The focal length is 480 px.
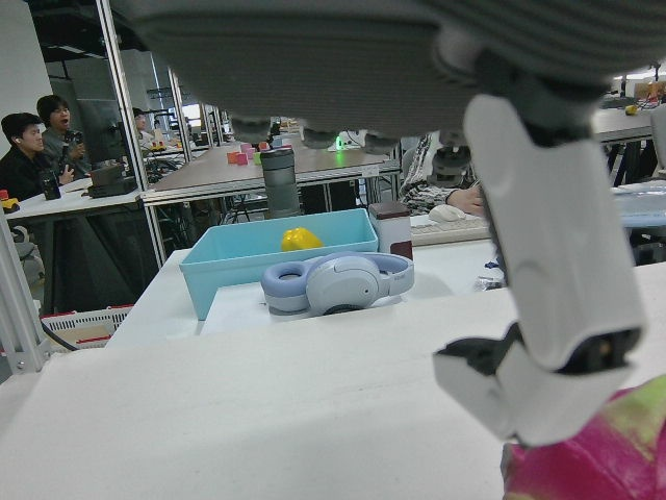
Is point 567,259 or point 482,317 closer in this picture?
point 567,259

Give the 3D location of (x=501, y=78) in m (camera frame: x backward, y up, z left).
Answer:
(-0.075, 0.026, -0.026)

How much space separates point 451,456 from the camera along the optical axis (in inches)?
13.17

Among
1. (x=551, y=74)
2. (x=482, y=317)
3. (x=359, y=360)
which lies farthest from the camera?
(x=482, y=317)

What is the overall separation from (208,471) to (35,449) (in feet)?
0.53

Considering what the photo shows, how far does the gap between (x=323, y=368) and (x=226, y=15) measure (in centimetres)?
41.6

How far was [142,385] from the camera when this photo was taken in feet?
1.54

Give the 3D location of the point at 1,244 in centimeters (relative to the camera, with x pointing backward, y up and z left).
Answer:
(-49.5, 0.4, 34.4)

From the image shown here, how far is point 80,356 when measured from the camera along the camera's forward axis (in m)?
0.54

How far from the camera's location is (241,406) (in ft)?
1.38

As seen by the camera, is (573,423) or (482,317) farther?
(482,317)

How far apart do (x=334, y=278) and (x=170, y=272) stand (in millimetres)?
614

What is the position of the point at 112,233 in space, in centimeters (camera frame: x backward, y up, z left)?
(-234.0, 6.9, 107.8)

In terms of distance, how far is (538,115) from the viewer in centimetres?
7.1

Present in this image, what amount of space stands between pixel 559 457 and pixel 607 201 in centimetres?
17.7

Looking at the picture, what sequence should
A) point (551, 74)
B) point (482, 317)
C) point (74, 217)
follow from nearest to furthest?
1. point (551, 74)
2. point (482, 317)
3. point (74, 217)

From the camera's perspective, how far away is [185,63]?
83 mm

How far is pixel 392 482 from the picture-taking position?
0.32 metres

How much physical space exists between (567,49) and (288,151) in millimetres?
999

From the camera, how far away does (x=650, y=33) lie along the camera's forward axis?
0.07 m

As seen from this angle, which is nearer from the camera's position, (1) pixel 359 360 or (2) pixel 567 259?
(2) pixel 567 259

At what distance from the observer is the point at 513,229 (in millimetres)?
78
